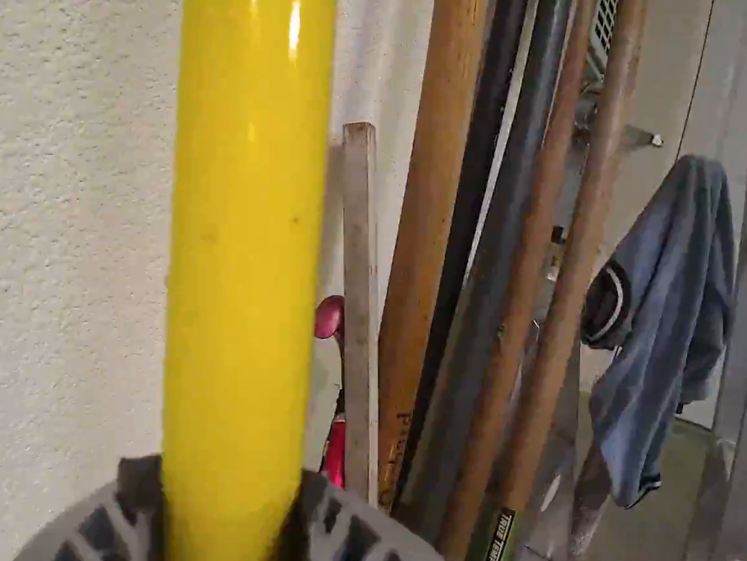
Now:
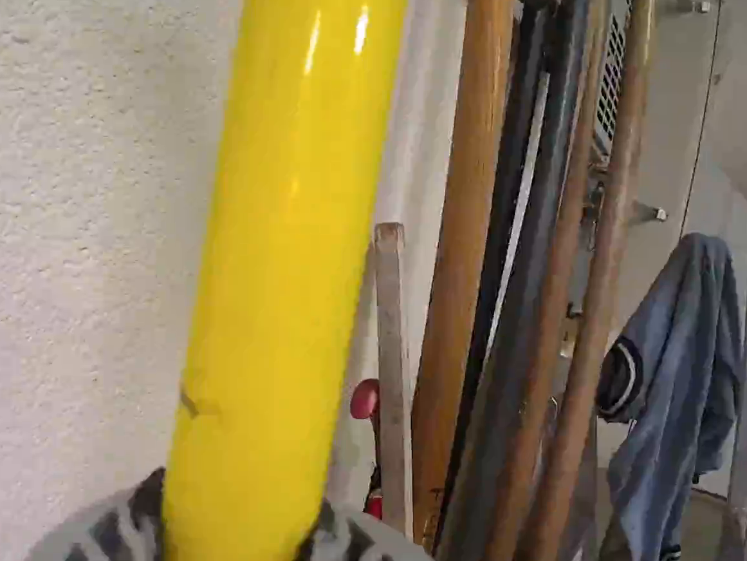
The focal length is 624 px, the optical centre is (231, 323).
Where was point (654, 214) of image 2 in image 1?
[649, 140]
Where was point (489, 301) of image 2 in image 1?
[470, 216]
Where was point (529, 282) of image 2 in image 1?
[513, 198]
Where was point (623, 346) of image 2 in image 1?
[611, 270]
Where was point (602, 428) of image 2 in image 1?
[585, 354]
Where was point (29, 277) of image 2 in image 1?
out of view
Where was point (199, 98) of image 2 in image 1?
out of view
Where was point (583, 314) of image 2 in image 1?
[569, 239]
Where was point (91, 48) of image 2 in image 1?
out of view
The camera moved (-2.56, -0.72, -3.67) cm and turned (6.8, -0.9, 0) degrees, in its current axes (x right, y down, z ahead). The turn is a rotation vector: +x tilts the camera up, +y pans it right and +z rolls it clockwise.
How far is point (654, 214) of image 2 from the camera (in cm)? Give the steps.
Match in image 1: (649, 140)
Lens distortion: too large to triangulate
Depth ≈ 233.0 cm
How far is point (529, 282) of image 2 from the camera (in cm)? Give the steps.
Match in image 1: (513, 198)
Lens distortion: small
With the camera's turn undone = (513, 198) rotated by (-6.8, 0.9, 0) degrees = (520, 273)
Shift in x = 520 - 529 = -9 px, too small to triangulate
Depth ≈ 61.4 cm
